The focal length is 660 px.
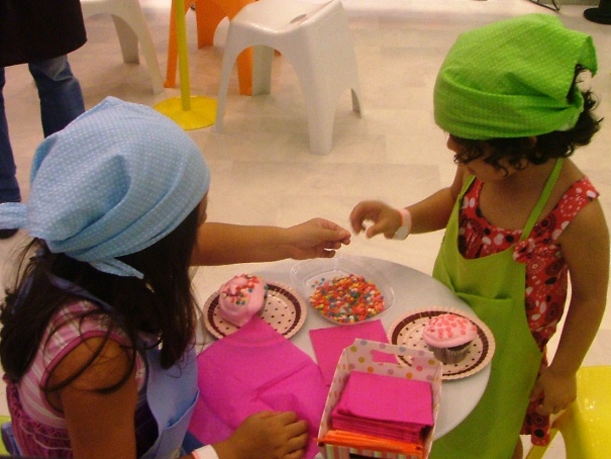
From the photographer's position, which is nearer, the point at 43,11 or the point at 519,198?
the point at 519,198

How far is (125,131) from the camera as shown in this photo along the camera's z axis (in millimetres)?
800

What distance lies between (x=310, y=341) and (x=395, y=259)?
1217mm

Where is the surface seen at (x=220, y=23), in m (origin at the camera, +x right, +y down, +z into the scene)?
(-0.55, -1.33, 4.27)

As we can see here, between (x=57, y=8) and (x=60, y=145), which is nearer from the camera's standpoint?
(x=60, y=145)

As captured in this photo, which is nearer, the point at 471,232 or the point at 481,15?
the point at 471,232

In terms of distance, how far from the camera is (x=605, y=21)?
4.26 m

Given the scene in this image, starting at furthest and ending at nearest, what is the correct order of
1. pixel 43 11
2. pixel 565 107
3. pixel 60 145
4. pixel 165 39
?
1. pixel 165 39
2. pixel 43 11
3. pixel 565 107
4. pixel 60 145

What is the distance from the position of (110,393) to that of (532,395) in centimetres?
88

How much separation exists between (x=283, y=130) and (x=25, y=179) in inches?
45.2

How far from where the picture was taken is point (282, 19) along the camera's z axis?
2.85 m

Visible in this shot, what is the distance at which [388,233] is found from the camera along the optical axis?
1345 mm

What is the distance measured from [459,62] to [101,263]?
616mm

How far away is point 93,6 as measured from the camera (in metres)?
3.03

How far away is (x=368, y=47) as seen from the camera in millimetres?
3945

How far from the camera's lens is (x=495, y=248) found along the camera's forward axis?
1.20 meters

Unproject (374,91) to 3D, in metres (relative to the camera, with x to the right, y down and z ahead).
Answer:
(0.36, -0.72, 3.45)

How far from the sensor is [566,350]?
118 cm

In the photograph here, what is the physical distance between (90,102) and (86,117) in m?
2.64

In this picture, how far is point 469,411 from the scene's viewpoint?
101cm

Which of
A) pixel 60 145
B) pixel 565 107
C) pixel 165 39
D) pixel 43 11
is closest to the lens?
pixel 60 145

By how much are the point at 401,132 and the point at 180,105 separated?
1.11m

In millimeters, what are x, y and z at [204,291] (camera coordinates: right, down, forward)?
(-332, 204, 2178)
